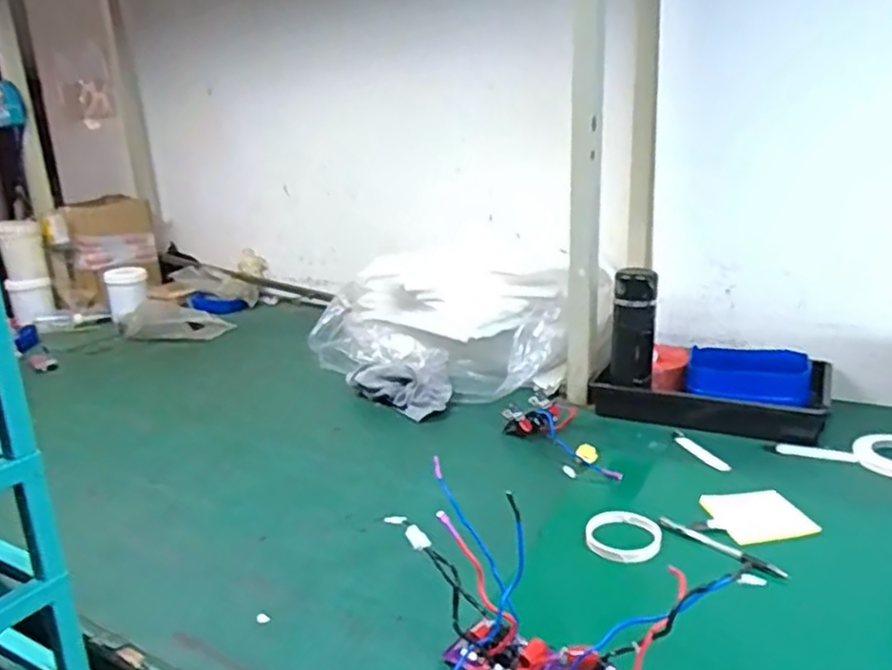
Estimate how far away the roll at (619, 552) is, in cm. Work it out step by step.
Endpoints: (584, 537), (662, 537)
Real size ≈ 9.5 cm
Size in pixels = 662 − 584 = 78 px
Focal length ≈ 690 px
Depth = focal length × real size ÷ size in pixels = 690 × 9.5 ÷ 78 = 84.0 cm
